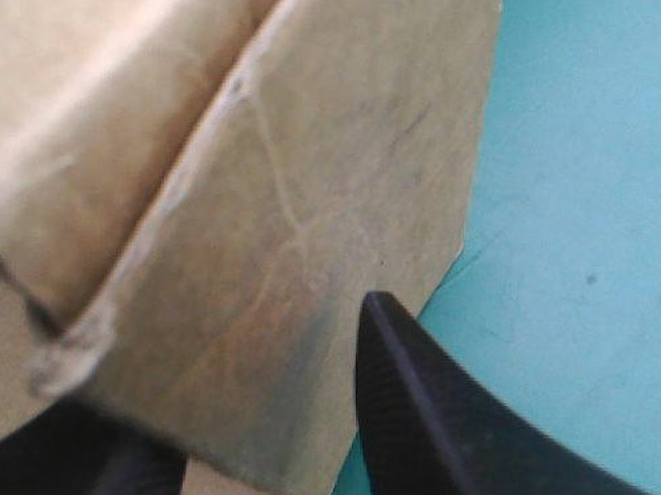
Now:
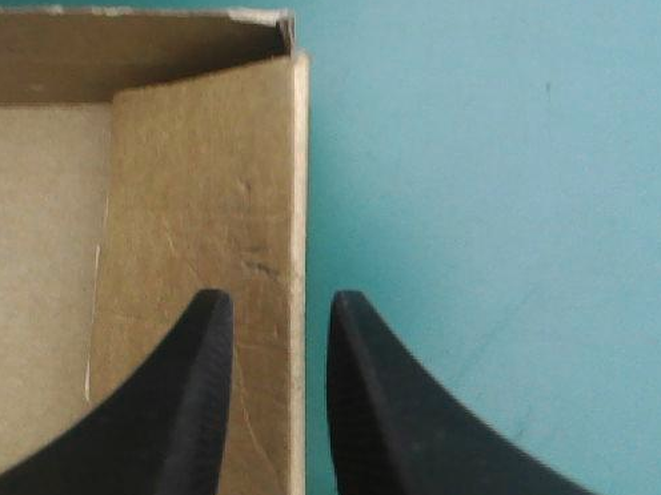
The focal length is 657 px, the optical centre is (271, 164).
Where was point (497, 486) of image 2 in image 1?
on the gripper
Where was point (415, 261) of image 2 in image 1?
[581, 39]
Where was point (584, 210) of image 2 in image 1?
out of view
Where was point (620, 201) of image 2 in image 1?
out of view
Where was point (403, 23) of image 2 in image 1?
out of view
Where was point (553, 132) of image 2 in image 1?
out of view
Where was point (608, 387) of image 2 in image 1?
out of view
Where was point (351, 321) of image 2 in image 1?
on the gripper
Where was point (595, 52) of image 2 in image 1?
out of view
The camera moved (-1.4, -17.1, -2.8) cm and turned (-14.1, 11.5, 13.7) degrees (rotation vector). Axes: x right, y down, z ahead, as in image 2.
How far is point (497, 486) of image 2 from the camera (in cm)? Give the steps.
In image 1: it moves with the camera, so can't triangulate
Depth ≈ 6.5 cm
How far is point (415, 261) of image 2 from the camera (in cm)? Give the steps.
In image 1: (581, 39)
Lens distortion: small
With the camera's turn undone = (581, 39) rotated by (14.1, -11.5, -13.7) degrees = (395, -183)
Parallax in y = -183 - 261 = -444 px
Pixels from centre = -183 - 164 = -347 px
Depth = (focal length * move down - pixels from centre * move ahead) / parallax = (657 * (-17.1) - (-347) * (-2.8)) / (-444) = (-11234.7 - 971.6) / (-444) = -12206.3 / (-444) = 27.5 cm
